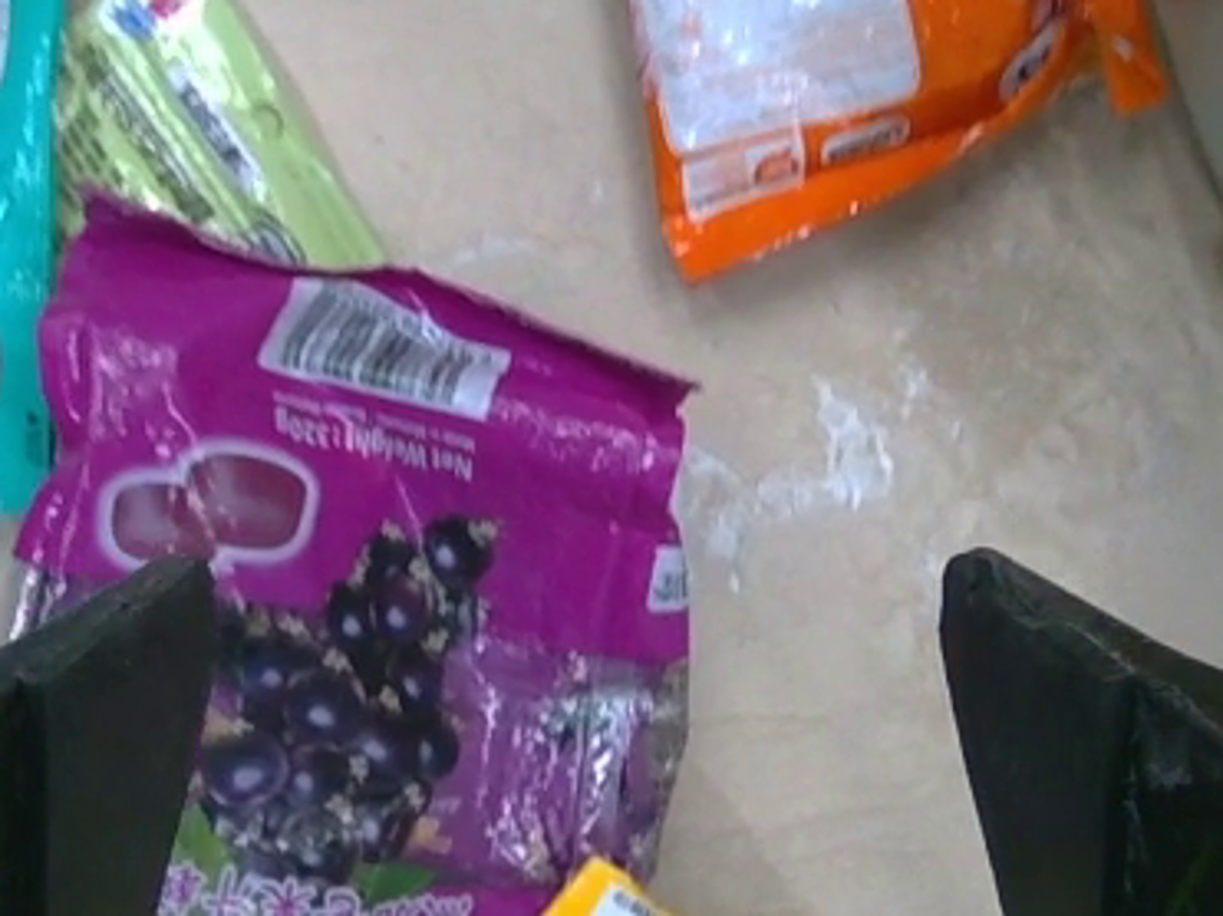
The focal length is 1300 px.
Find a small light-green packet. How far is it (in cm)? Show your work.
Pixel: (179, 116)
Edge pixels: (59, 229), (295, 98)
Apparent span = √((295 - 59)² + (229 - 98)²) = 270 px
Actual span ≈ 6.1 cm
Depth = focal length × actual span / apparent span = 1300 × 6.1 / 270 = 29.4 cm
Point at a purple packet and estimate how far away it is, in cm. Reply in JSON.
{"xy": [420, 486], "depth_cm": 25.4}
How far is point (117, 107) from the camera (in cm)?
28.9
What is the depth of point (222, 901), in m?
0.239
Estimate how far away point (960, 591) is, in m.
0.142
